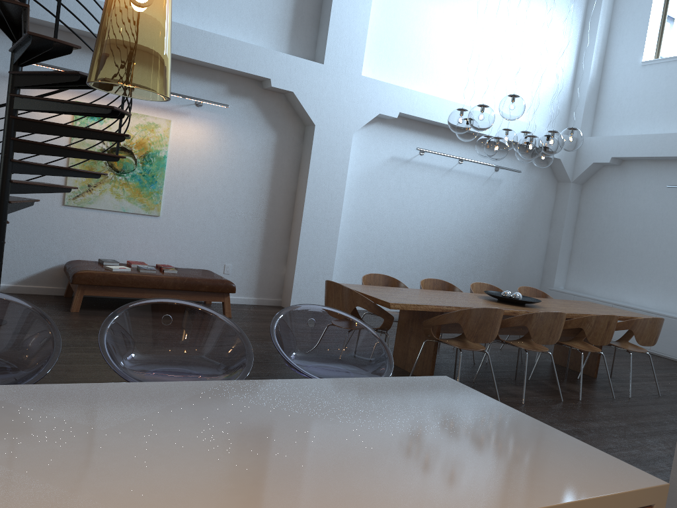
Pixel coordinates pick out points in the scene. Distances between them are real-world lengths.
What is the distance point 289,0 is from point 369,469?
755 cm

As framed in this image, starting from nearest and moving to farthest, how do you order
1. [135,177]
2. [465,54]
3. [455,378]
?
[455,378] → [135,177] → [465,54]

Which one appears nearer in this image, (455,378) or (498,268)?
(455,378)

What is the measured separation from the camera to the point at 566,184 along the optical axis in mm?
10571

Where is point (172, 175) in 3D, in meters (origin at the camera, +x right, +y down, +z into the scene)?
(-2.08, -0.98, 7.36)

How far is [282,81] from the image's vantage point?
24.9ft

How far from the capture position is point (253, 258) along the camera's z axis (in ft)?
26.4

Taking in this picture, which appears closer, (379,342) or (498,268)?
(379,342)

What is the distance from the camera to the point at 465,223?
386 inches

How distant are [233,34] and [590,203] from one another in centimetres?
683

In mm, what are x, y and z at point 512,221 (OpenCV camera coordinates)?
(3053, -576, 10315)

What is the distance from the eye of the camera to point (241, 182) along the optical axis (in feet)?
25.6

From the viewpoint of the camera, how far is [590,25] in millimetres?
10432

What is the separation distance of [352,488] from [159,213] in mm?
6569

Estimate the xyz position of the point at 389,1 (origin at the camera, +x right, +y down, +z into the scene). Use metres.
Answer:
(0.75, -3.67, 8.54)

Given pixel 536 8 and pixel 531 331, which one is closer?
pixel 531 331

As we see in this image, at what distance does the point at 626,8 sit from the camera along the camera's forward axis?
10.2 metres

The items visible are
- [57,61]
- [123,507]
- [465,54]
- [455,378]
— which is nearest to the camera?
[123,507]

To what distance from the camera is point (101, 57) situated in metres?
1.03

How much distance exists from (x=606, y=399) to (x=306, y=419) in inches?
198

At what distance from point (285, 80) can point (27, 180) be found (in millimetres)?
3304

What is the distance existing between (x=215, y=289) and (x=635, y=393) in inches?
186

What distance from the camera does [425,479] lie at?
134 cm
